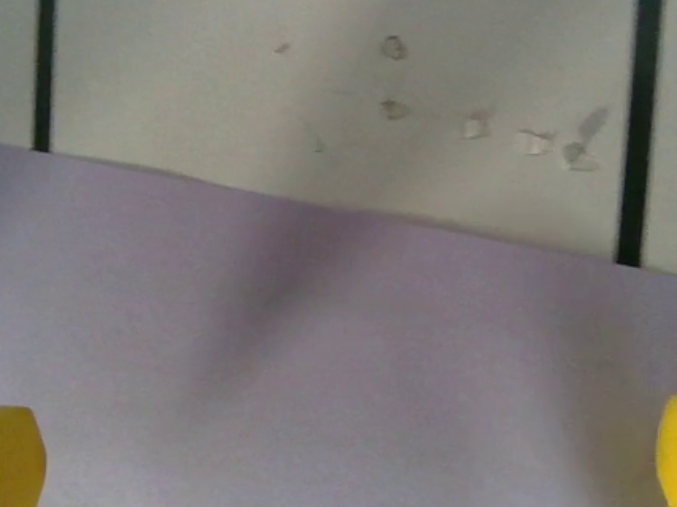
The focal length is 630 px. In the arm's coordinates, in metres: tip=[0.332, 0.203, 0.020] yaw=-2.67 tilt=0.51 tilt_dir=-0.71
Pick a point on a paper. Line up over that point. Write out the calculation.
Paper: pixel (273, 387)
Going straight down, the gripper lands at: (357, 414)
Offset right in the picture ≈ -0.015 m
Offset up in the picture ≈ 0.004 m
Picture right, in the arm's axes = (cos(yaw), sin(yaw)) = (cos(-2.67), sin(-2.67)) = (-0.891, -0.454)
Picture up, in the arm's axes = (-sin(yaw), cos(yaw)) = (0.454, -0.891)
Move = offset right * picture right + offset up * picture up = -0.015 * (-0.891, -0.454) + 0.004 * (0.454, -0.891) = (0.015, 0.003) m
New position = tip + move = (0.332, 0.203) + (0.015, 0.003) = (0.347, 0.206) m
Length of the move = sqrt(0.015^2 + 0.003^2) = 0.015 m
Lined up to begin with (within 0.02 m)? 0.015 < 0.02, so yes
